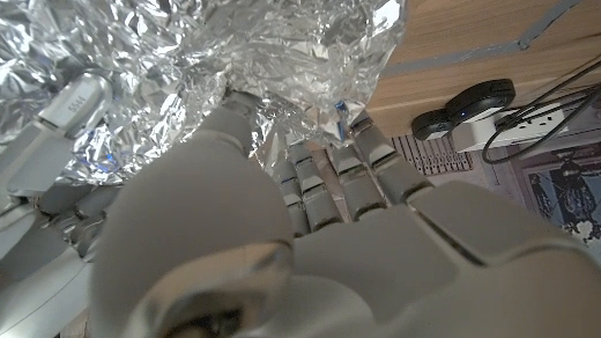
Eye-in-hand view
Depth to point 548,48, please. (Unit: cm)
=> 24.4 cm
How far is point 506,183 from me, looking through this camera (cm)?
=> 46.9 cm
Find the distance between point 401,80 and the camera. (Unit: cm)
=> 26.8 cm
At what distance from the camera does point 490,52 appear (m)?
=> 0.238 m
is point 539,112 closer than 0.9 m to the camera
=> yes
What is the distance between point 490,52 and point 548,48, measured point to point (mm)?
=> 60 mm
